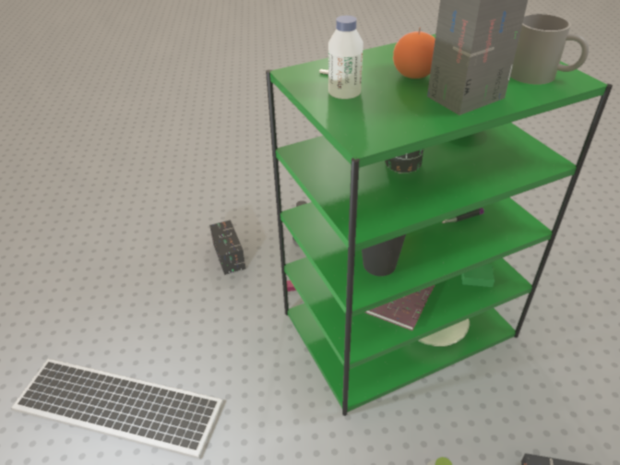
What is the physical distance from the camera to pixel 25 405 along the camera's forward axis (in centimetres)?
115.1

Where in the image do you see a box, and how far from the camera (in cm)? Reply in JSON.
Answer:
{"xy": [228, 247], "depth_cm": 142.6}

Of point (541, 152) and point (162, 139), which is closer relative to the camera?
point (541, 152)

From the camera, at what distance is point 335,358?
122.8 centimetres

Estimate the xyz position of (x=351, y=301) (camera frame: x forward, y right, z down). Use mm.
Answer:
(898, 68, 114)

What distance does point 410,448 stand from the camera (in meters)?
1.081

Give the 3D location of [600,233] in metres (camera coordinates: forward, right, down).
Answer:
(1.547, 0.828, 0.004)

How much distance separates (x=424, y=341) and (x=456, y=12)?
0.731 m

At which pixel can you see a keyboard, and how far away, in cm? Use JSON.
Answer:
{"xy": [121, 407], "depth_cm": 114.4}

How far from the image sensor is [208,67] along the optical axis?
243.0 centimetres

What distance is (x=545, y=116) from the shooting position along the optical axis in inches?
80.49

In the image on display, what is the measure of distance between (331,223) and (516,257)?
811mm

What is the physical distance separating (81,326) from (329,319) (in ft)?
2.118

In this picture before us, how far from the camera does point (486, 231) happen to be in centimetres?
107.4

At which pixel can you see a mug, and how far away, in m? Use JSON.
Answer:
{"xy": [544, 49], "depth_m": 0.830}

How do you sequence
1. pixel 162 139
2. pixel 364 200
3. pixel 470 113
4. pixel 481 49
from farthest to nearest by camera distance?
pixel 162 139 → pixel 364 200 → pixel 470 113 → pixel 481 49

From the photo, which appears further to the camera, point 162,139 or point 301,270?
point 162,139

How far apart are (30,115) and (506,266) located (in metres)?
1.878

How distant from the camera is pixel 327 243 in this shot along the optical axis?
1057 mm

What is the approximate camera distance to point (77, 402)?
1154 mm

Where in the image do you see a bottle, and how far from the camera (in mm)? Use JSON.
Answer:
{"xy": [345, 59], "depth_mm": 803}
